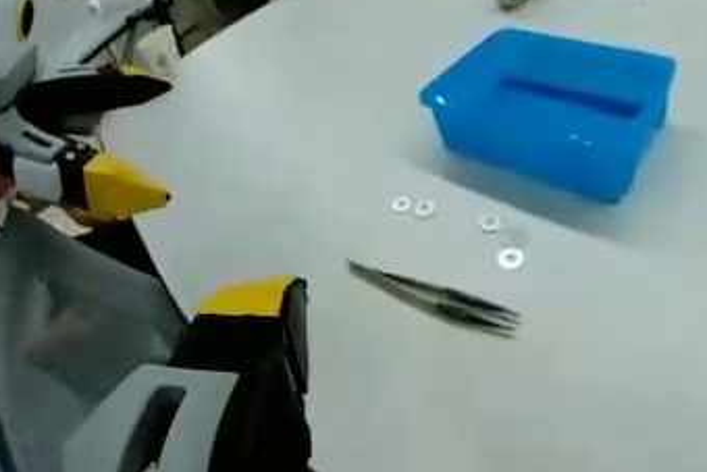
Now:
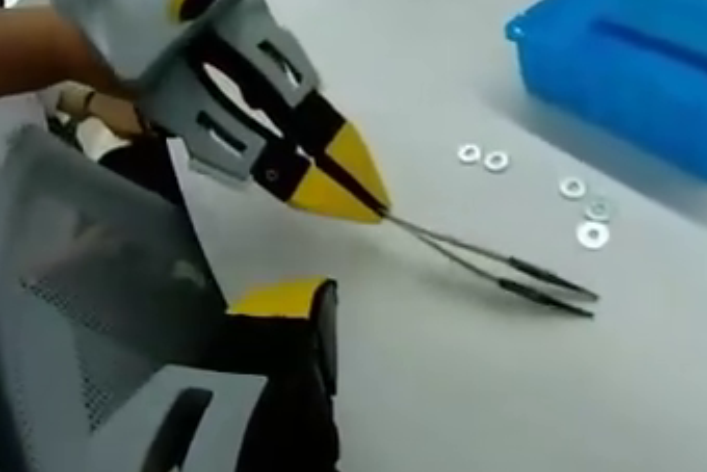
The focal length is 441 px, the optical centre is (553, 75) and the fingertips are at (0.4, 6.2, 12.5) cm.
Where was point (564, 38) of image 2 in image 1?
[472, 99]
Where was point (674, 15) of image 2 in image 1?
[567, 65]
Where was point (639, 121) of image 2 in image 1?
[542, 161]
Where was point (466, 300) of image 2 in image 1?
[408, 327]
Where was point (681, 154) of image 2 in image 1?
[580, 184]
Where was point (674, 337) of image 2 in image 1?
[589, 337]
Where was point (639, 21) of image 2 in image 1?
[537, 74]
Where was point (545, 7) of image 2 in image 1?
[454, 72]
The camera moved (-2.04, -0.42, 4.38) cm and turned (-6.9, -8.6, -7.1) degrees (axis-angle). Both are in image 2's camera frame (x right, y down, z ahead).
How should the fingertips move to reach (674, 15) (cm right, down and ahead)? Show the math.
Match in image 1: (567, 65)
Lens distortion: too large to triangulate
Depth by eye ≈ 32.5 cm
Right of the camera ≈ 9.2 cm
Down from the camera ≈ -4.6 cm
Offset = (right, down, depth) - fingertips = (9.2, -4.6, 32.5) - (0.4, 6.2, 12.5) = (8.8, -10.8, 20.0) cm
Is that point where the fingertips would close? no
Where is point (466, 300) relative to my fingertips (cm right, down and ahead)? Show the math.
Match in image 1: (408, 327)
Lens distortion: too large to triangulate
Depth by eye ≈ 19.4 cm
Right of the camera ≈ -4.3 cm
Down from the camera ≈ 11.0 cm
Offset = (right, down, depth) - fingertips = (-4.3, 11.0, 19.4) - (0.4, 6.2, 12.5) = (-4.7, 4.8, 6.9) cm
Is that point where the fingertips would close? no
